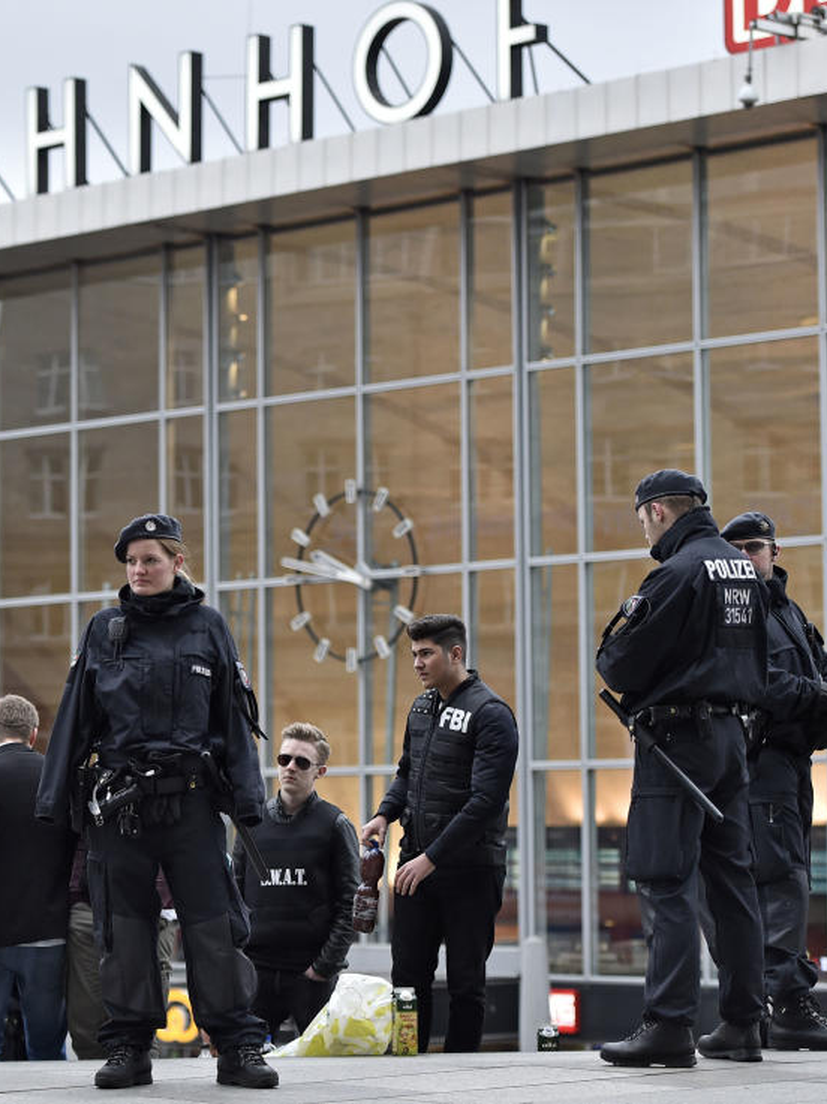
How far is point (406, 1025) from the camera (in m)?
9.992
